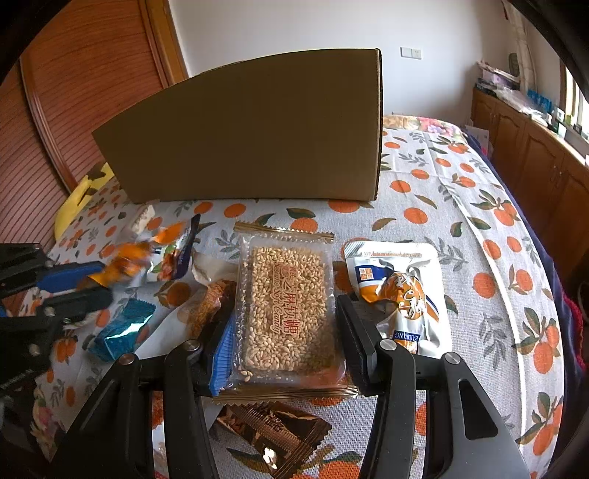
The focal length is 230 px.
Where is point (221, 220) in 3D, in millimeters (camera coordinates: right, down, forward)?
(-60, -21, 195)

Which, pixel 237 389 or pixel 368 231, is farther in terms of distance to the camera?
pixel 368 231

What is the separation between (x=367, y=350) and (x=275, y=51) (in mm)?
2033

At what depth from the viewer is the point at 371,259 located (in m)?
0.126

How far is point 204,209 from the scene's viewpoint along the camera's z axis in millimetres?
212

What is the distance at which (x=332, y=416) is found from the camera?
0.085m

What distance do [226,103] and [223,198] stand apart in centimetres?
9.9

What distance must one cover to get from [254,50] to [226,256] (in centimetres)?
199.5

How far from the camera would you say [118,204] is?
0.274m

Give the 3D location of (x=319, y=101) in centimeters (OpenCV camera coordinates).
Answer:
(2.0, -9.1, 12.4)

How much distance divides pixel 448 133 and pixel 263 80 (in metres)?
1.150

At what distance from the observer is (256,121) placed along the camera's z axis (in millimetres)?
143

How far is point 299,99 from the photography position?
0.125 metres

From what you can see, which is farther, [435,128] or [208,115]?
[435,128]

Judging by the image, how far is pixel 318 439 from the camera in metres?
0.068

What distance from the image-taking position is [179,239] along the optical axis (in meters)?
0.161

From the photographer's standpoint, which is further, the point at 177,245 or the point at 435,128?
the point at 435,128

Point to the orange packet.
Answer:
[129, 258]

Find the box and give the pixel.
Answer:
(250, 129)
